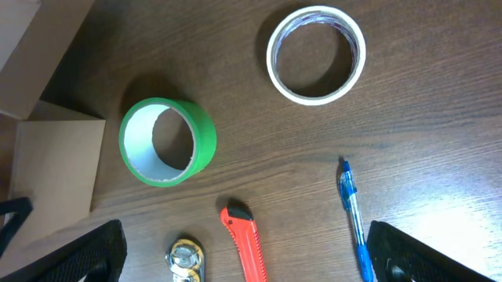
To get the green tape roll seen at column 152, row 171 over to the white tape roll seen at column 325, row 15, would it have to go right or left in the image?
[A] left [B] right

[B]

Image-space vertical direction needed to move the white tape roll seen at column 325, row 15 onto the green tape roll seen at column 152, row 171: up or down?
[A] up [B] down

[B]

